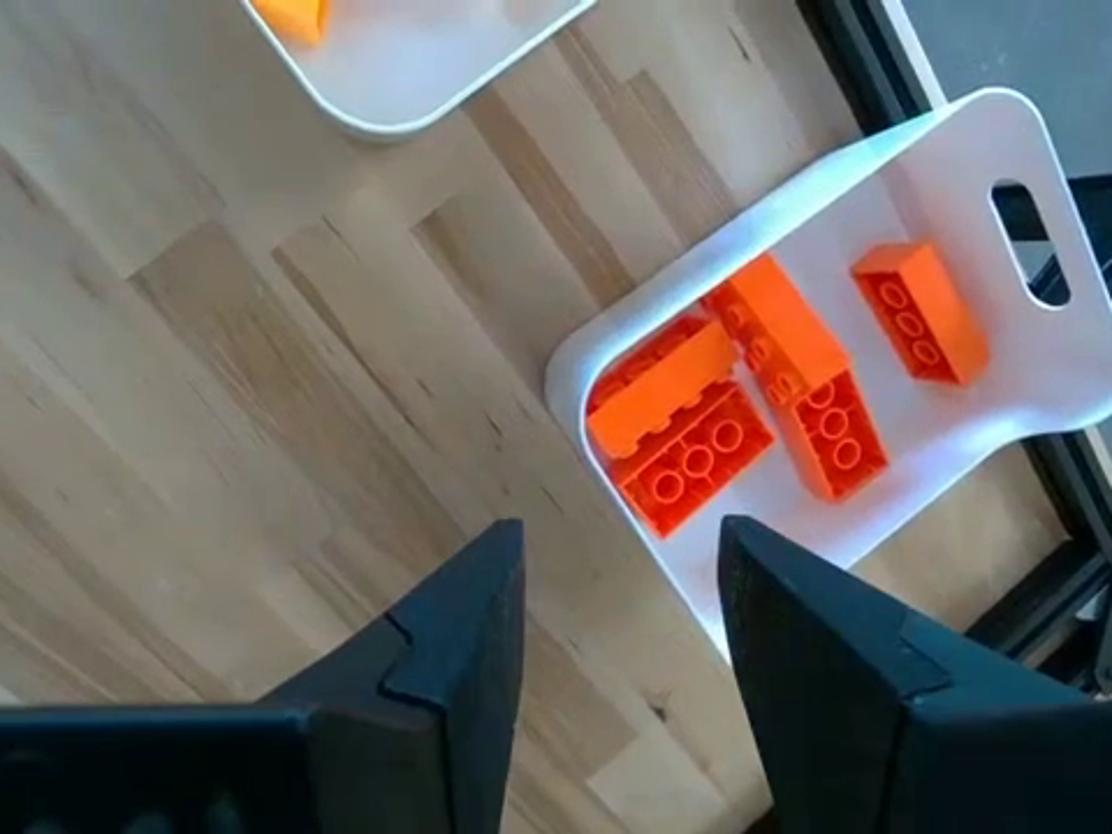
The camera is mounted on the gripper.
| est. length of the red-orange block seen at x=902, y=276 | 0.071 metres |
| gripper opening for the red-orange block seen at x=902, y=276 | 0.033 metres |
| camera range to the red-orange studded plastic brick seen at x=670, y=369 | 0.289 metres |
